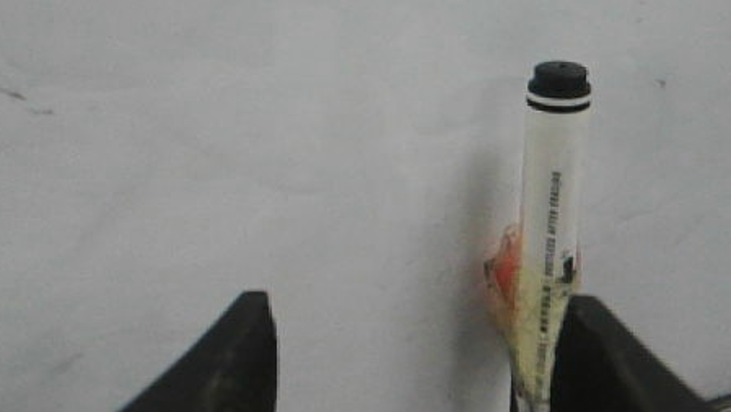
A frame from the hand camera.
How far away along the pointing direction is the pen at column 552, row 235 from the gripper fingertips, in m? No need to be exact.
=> About 0.08 meters.
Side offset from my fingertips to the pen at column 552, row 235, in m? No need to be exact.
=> Right 0.03 meters.
